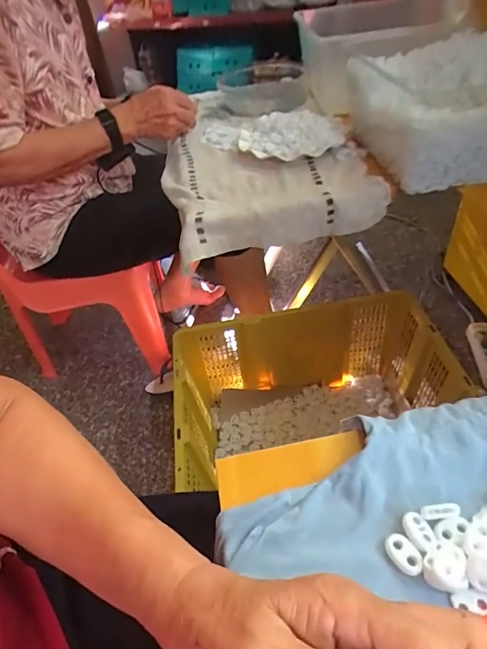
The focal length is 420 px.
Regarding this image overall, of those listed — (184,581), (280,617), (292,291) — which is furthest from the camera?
(292,291)

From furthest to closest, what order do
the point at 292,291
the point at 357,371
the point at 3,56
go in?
the point at 292,291 → the point at 357,371 → the point at 3,56

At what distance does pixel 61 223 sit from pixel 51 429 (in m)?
0.554

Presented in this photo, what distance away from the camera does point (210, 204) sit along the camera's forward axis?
631 mm

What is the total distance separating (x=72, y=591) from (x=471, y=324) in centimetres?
97.2

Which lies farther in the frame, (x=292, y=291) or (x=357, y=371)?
(x=292, y=291)

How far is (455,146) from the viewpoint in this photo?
1.844ft

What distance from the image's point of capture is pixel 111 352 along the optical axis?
1.129m

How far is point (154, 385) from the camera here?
3.289 ft

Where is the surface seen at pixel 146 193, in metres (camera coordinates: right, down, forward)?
(-0.219, -0.294, 0.940)

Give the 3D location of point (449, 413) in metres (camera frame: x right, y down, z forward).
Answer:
(0.149, 0.065, 0.302)

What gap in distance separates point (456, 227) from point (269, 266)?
0.528 m

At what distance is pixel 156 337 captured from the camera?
1.002 m

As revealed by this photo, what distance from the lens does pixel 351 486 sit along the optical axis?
269 mm

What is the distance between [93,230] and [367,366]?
71.4 cm

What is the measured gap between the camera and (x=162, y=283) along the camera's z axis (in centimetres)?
111.7

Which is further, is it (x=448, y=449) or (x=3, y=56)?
(x=3, y=56)

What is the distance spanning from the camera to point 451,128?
544mm

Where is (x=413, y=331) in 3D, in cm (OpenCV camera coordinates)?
(33.4, 1.3, 82.0)

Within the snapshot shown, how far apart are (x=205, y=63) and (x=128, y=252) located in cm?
154.6

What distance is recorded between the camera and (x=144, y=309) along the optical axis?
0.941 meters

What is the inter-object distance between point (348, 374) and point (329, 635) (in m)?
0.802

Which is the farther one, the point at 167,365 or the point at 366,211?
the point at 167,365
